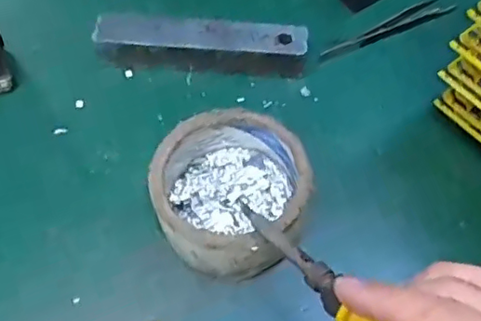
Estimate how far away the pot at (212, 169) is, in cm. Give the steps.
Edge pixels: (230, 108), (230, 278)
Physical size ≈ 9.6 cm
Size in the image = 278 - 108 = 170 px
Focal length ≈ 590 px
Depth = focal length × physical size / size in the image = 590 × 9.6 / 170 = 33.3 cm
